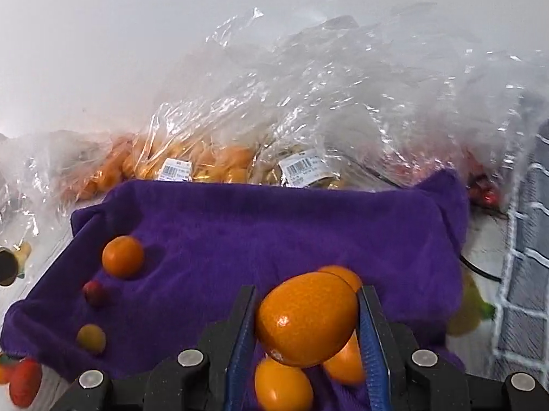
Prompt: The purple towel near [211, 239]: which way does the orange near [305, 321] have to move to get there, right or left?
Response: Left.

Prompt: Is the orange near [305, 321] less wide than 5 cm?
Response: Yep.

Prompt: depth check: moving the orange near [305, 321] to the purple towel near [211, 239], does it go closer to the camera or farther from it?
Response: Farther.

